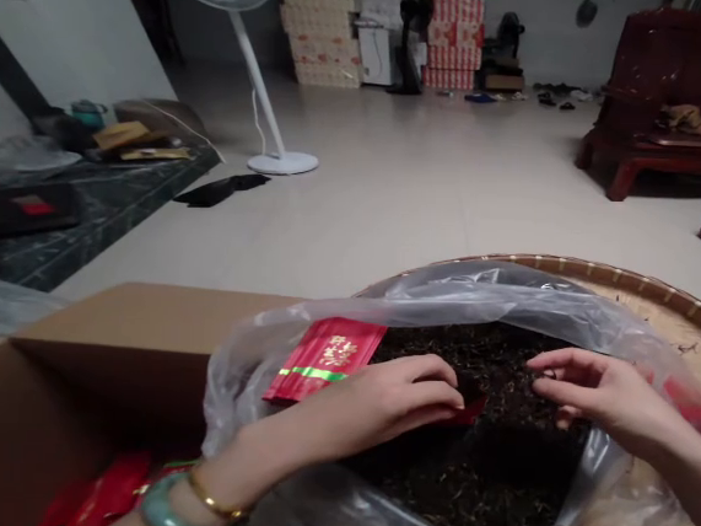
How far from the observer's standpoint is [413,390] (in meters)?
0.271

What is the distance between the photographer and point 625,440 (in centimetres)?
23.3

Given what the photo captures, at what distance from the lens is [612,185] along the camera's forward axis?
171.9cm

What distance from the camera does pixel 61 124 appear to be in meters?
2.096

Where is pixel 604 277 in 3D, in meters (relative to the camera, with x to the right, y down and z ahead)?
(0.460, 0.038, 0.610)

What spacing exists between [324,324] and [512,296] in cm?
22.3

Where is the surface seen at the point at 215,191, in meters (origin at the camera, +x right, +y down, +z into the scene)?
(-0.572, -0.433, 2.057)

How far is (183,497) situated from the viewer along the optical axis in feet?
0.914

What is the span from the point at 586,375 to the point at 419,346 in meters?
0.199

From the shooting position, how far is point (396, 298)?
0.431 meters

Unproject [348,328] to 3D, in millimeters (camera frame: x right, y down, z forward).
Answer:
(1, 98, 462)

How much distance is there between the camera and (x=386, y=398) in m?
0.267

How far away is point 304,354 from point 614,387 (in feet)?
1.028

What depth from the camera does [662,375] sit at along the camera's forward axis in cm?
34.4

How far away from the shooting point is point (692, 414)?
32.1cm
